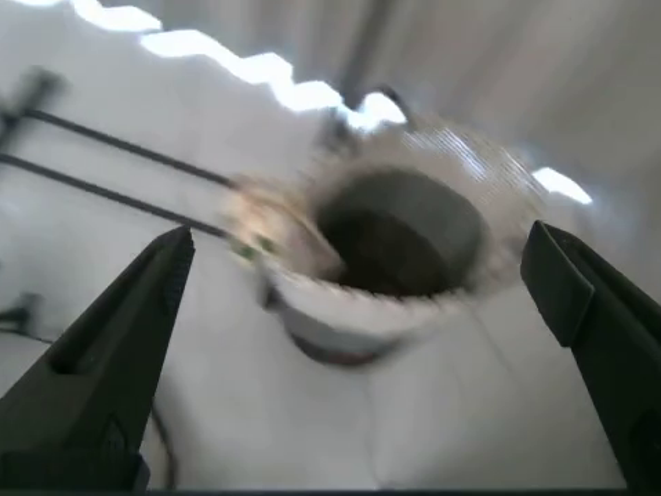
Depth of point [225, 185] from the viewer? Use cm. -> about 114.0 cm
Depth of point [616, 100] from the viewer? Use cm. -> about 119.0 cm
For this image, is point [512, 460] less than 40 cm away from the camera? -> no
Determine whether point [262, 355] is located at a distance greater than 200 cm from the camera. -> no
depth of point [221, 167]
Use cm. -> about 116.6 cm
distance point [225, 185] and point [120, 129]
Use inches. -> about 12.1 in
